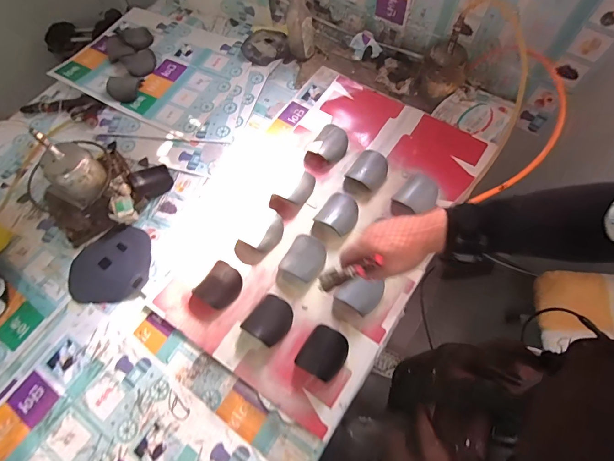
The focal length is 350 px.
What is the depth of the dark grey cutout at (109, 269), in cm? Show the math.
Edge pixels: (70, 265), (150, 265)
Actual size ≈ 18.1 cm
Apparent size = 150 - 70 = 80 px
Distance = focal length · actual size / apparent size = 350 · 18.1 / 80 = 79.2 cm
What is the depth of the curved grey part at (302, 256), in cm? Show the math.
Edge pixels: (317, 239), (290, 281)
Actual size ≈ 10.8 cm
Apparent size = √((317 - 290)² + (281 - 239)²) = 50 px
Distance = focal length · actual size / apparent size = 350 · 10.8 / 50 = 75.6 cm
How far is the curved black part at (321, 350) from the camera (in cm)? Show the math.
Edge pixels: (338, 331), (311, 374)
Actual size ≈ 9.8 cm
Apparent size = √((338 - 311)² + (374 - 331)²) = 51 px
Distance = focal length · actual size / apparent size = 350 · 9.8 / 51 = 67.3 cm
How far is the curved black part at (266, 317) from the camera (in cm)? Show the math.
Edge pixels: (286, 301), (256, 338)
Actual size ≈ 9.6 cm
Apparent size = √((286 - 256)² + (338 - 301)²) = 48 px
Distance = focal length · actual size / apparent size = 350 · 9.6 / 48 = 70.0 cm
